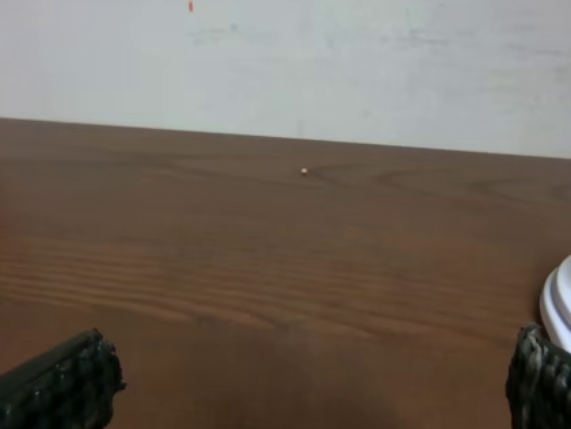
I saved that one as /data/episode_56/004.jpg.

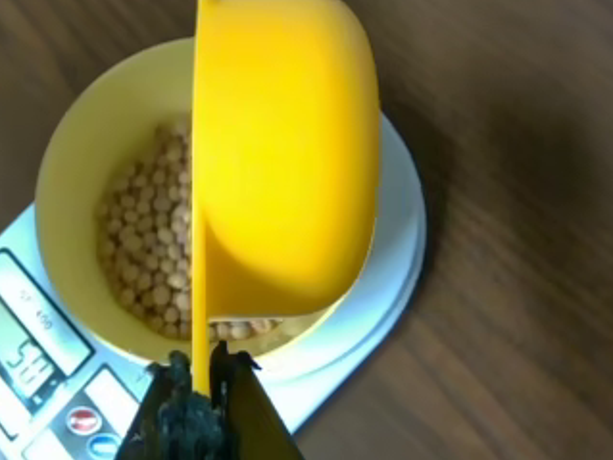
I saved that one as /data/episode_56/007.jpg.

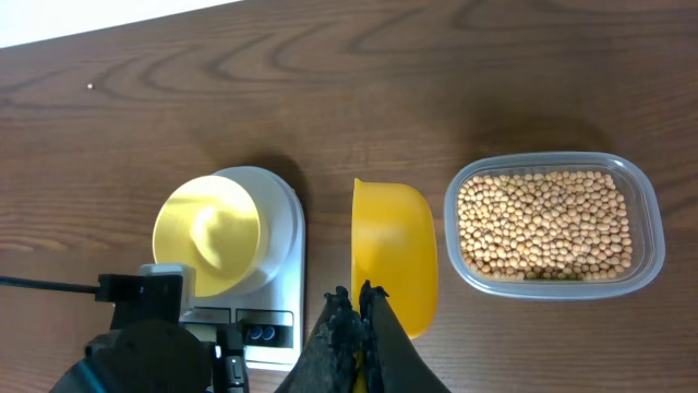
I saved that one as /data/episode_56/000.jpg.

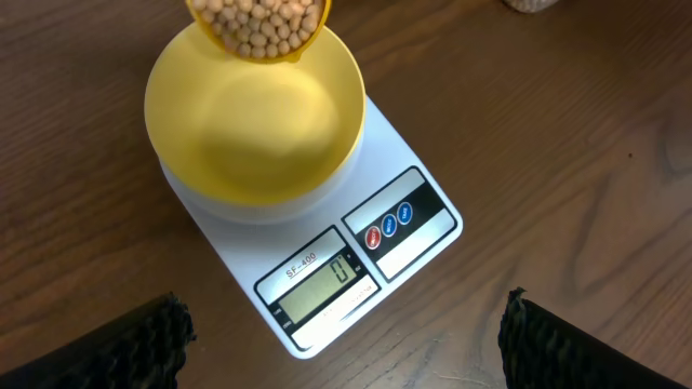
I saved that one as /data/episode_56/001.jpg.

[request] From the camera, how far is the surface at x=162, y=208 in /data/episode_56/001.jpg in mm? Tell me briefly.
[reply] Roughly 256 millimetres.
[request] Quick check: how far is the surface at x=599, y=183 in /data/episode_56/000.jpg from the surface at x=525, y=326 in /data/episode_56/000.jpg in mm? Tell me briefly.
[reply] About 150 millimetres apart.
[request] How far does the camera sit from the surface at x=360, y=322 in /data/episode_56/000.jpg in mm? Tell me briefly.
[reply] 81 millimetres or so.
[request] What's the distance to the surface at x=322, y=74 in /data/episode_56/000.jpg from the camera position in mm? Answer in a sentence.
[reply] The surface at x=322, y=74 in /data/episode_56/000.jpg sits about 453 millimetres away.
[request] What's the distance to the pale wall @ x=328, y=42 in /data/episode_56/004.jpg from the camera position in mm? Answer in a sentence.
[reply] It's about 540 millimetres away.
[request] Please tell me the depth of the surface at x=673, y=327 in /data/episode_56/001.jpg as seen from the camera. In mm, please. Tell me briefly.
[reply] 267 millimetres, roughly.
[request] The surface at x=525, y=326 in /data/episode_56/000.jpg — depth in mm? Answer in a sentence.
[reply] It's about 341 millimetres away.
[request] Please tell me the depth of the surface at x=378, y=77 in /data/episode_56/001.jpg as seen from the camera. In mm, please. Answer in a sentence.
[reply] The surface at x=378, y=77 in /data/episode_56/001.jpg sits about 294 millimetres away.
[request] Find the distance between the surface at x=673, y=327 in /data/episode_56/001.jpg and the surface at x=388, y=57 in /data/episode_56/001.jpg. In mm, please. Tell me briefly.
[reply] 309 millimetres or so.
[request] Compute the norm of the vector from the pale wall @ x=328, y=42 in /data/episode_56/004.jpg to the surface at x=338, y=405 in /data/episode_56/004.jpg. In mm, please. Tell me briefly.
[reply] Best guess: 427 millimetres.
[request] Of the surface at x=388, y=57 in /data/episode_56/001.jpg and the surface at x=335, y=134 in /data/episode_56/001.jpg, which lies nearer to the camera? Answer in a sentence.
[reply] The surface at x=335, y=134 in /data/episode_56/001.jpg is closer to the camera.
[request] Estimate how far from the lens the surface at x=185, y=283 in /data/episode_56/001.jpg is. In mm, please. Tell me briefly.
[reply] Looks like 245 millimetres.
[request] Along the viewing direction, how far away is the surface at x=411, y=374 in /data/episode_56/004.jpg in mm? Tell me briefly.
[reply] Maybe 286 millimetres.
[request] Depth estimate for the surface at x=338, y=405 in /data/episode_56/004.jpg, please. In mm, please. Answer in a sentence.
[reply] The surface at x=338, y=405 in /data/episode_56/004.jpg sits about 267 millimetres away.
